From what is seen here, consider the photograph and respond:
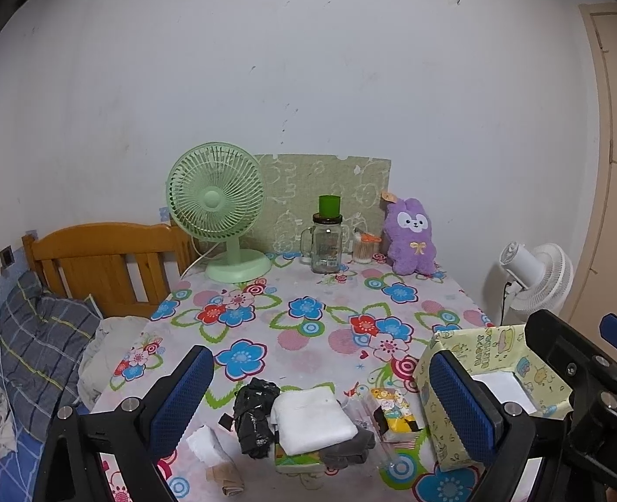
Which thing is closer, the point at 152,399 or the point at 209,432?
the point at 152,399

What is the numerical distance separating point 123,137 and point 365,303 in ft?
2.786

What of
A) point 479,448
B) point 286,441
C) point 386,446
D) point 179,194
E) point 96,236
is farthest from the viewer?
point 96,236

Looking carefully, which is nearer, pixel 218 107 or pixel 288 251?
pixel 218 107

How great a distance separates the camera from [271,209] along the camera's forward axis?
754 mm

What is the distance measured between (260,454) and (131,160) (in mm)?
837

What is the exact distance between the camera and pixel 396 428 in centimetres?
23.3

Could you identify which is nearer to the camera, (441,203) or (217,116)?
(217,116)

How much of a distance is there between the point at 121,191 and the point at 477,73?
118.8 centimetres

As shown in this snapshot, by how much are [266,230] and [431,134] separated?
563mm

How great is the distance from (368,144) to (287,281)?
0.428 m

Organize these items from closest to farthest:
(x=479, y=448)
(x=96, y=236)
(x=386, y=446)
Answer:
(x=479, y=448) < (x=386, y=446) < (x=96, y=236)

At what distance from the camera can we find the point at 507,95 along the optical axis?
0.603 m

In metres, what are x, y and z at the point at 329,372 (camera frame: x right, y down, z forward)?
(0.030, 0.178, 0.366)

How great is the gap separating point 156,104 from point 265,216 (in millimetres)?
494

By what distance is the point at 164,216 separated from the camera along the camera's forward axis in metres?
0.740

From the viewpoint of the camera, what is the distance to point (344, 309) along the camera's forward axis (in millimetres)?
522

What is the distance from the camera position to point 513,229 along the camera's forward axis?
0.779 m

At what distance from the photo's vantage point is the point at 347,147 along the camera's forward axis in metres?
0.694

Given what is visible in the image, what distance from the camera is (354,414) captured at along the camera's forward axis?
0.291 meters

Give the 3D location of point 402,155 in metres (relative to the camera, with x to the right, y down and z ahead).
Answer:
(0.264, -0.277, 0.700)

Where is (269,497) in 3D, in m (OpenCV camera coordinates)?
(-0.044, 0.249, 0.186)

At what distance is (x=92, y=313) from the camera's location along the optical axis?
0.726 metres
